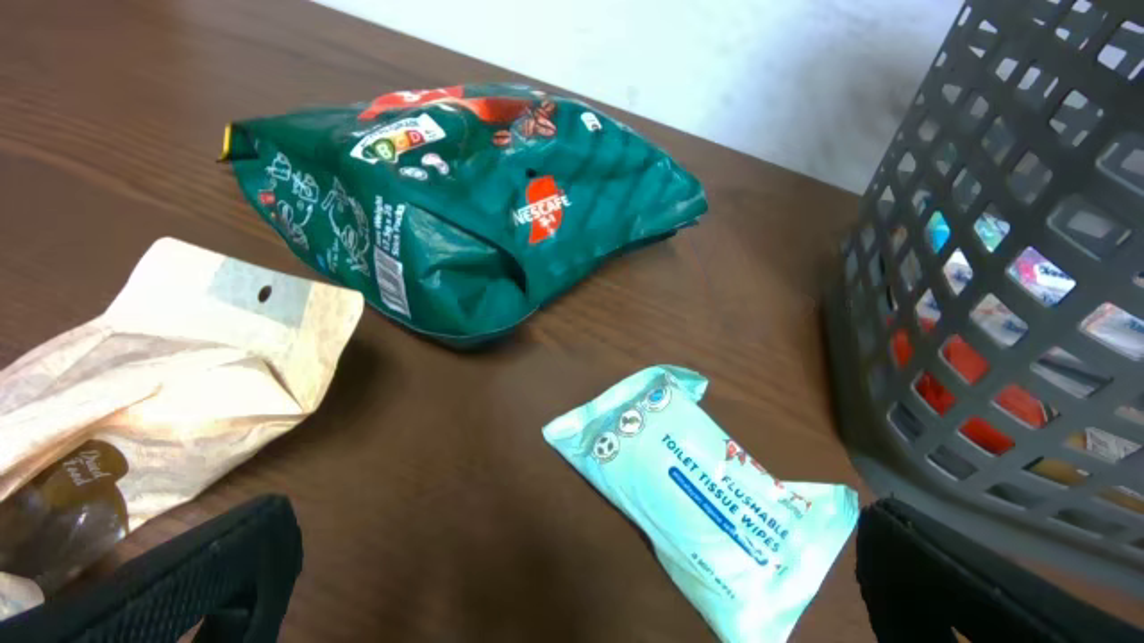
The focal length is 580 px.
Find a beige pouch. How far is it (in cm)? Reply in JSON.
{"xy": [161, 386], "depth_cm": 19.3}
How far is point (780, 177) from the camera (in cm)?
57.4
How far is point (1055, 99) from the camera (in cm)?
21.3
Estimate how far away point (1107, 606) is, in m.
0.288
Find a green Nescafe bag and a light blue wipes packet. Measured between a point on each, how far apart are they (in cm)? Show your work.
Green Nescafe bag: at (476, 197), depth ≈ 29.5 cm
Light blue wipes packet: at (705, 492), depth ≈ 22.6 cm
Difference in the image plane ≈ 16.5 cm
Depth difference = 29.5 - 22.6 = 6.9 cm
Distance = √(difference in the image plane² + depth difference²) = √(16.5² + 6.9²) = 17.9 cm
